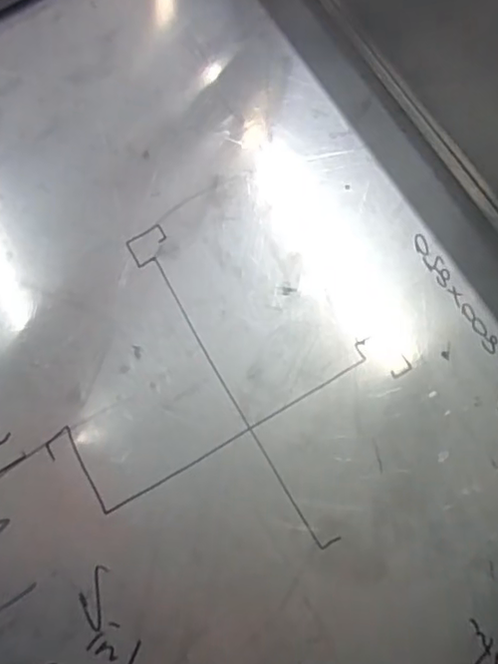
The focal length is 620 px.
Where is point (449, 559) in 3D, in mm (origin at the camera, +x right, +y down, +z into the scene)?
(156, 176, 497)

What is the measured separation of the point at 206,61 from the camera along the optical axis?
60.4cm

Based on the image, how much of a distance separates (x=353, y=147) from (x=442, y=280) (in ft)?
0.489

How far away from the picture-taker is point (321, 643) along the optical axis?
0.488 meters

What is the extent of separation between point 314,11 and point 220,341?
13.73 inches

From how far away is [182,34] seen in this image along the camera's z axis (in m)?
0.607

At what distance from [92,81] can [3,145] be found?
10.9 cm

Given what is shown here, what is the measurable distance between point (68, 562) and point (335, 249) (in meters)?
0.344

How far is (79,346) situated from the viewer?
21.18 inches

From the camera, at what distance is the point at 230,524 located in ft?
1.656

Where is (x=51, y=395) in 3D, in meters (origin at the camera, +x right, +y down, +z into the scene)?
(-0.169, 0.053, 0.527)

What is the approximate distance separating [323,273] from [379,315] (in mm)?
61

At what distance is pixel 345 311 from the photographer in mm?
539

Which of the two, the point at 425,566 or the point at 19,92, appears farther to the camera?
the point at 19,92

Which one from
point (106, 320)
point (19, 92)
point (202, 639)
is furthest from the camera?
point (19, 92)

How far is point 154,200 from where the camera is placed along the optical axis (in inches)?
22.39

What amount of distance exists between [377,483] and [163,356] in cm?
20.6

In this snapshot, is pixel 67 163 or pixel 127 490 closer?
pixel 127 490

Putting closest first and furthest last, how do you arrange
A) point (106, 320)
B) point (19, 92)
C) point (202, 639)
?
point (202, 639) → point (106, 320) → point (19, 92)

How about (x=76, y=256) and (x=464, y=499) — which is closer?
(x=464, y=499)

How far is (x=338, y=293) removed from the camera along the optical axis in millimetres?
543

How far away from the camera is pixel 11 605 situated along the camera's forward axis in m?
0.491

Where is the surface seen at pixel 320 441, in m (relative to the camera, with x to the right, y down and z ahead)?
(0.059, 0.089, 0.519)
